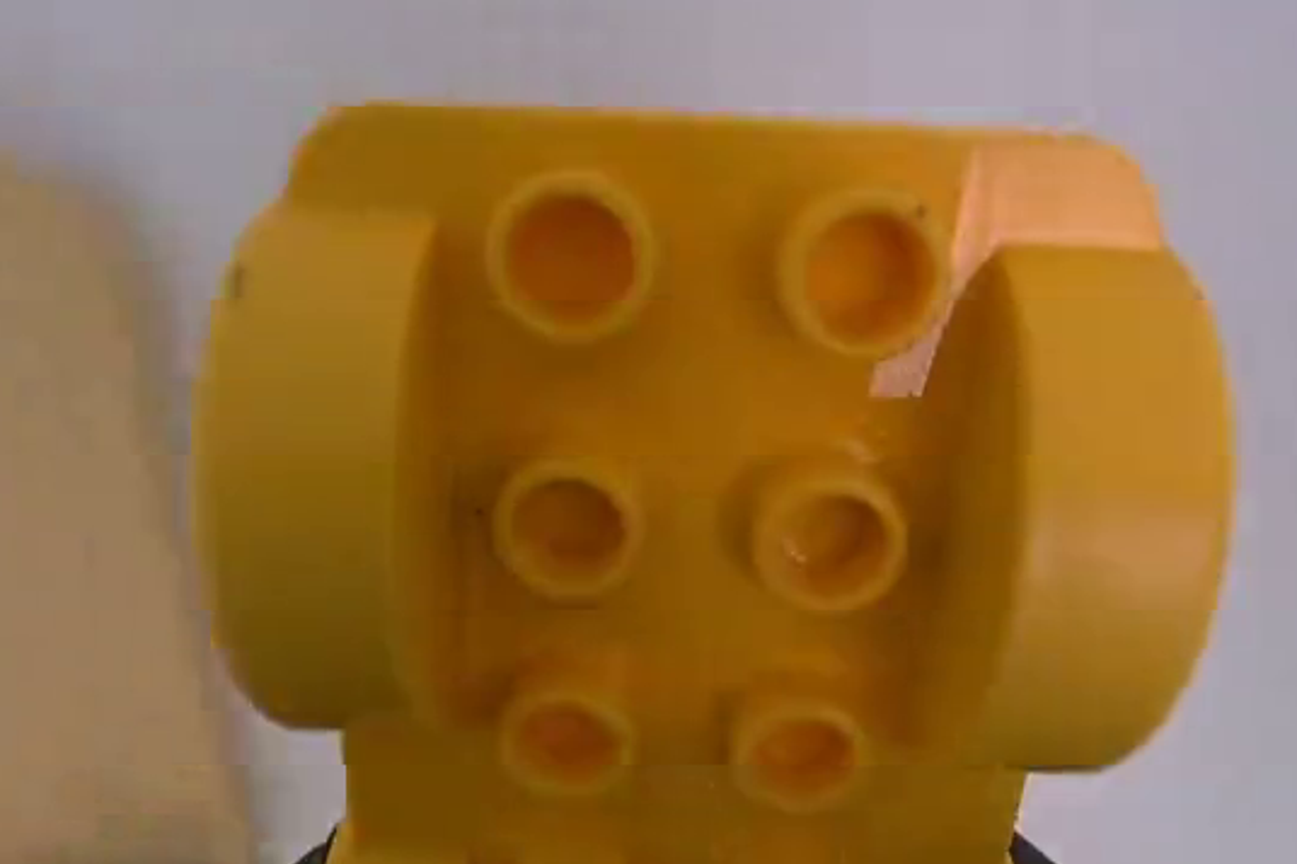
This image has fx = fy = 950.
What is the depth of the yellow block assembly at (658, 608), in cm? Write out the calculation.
True span ≈ 6.0 cm
Endpoints: (214, 608), (1213, 608)
Span in pixels = 1213 - 214 = 999 px
Distance from the camera = focal length × true span / span in pixels = 950 × 6.0 / 999 = 5.7 cm
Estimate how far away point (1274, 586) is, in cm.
23.6
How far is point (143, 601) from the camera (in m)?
0.233
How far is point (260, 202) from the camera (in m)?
0.216
